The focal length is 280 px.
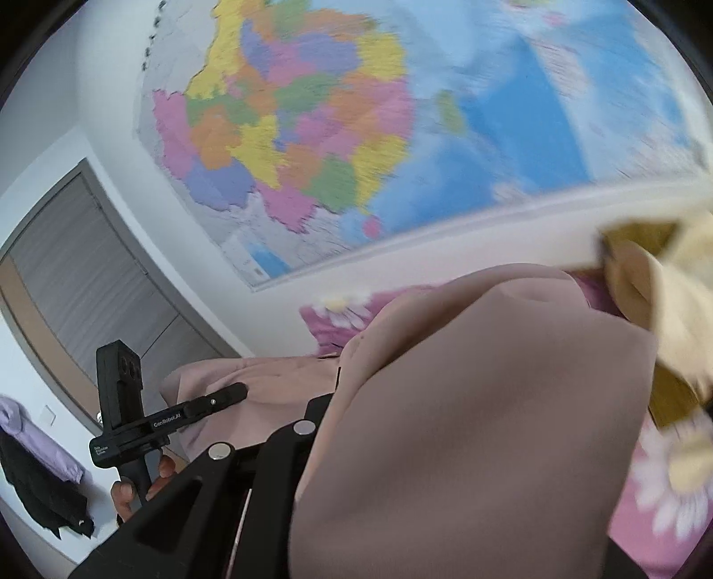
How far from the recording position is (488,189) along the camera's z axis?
25.5 centimetres

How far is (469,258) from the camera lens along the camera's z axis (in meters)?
0.337

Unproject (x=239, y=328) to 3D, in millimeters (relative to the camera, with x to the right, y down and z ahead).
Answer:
(-553, 103, 1190)

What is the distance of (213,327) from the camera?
1.273 m

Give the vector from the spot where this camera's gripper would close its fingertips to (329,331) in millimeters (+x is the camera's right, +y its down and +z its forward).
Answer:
(-68, 22, 502)

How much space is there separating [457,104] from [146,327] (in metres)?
1.433

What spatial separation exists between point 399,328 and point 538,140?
243 mm

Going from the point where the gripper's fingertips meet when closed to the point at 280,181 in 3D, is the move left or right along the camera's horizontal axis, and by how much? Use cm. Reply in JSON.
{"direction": "left", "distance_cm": 12.6}

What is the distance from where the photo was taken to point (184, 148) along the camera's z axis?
0.435 m

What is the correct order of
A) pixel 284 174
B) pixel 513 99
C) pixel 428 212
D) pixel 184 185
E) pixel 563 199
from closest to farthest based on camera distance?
pixel 513 99
pixel 563 199
pixel 428 212
pixel 284 174
pixel 184 185

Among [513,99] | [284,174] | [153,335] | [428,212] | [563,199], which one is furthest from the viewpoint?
[153,335]

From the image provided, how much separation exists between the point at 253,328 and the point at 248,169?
76.8 cm

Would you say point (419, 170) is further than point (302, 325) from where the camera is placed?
No

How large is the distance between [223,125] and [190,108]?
107 millimetres

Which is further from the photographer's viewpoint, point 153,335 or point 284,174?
point 153,335

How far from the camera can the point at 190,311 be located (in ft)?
3.931

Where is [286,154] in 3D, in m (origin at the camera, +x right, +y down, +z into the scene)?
(-0.104, -0.222, 0.348)

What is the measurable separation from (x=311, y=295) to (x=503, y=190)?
0.461m

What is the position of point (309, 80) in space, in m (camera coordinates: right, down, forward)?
(-0.057, -0.267, 0.241)

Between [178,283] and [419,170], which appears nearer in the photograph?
[419,170]

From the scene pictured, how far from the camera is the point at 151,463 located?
154mm

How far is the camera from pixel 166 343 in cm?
110.6

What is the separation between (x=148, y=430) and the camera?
15.4 centimetres

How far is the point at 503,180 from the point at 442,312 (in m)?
0.227

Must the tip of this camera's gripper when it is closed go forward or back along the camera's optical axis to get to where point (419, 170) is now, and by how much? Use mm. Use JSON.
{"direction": "forward", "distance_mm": 152}

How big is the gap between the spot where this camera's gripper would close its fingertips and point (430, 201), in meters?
0.255

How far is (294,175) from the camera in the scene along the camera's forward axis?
0.373 meters
